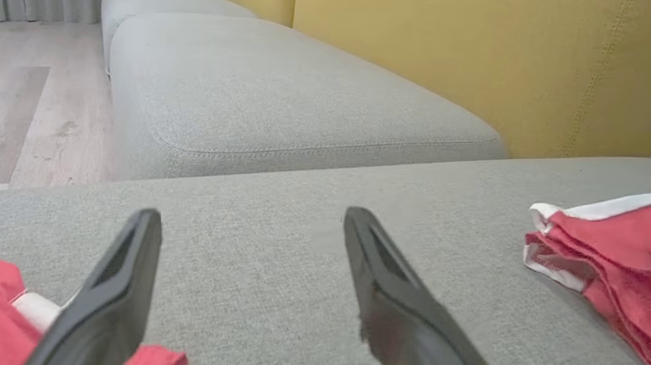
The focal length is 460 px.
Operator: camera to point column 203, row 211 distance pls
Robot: ~13.0 inches.
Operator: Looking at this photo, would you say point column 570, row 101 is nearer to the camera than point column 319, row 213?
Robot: No.
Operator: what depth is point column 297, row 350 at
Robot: ~8.6 inches.
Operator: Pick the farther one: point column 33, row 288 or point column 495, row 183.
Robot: Point column 495, row 183.
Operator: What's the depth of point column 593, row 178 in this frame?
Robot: ~19.9 inches.
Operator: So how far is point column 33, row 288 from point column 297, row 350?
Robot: ~5.7 inches.
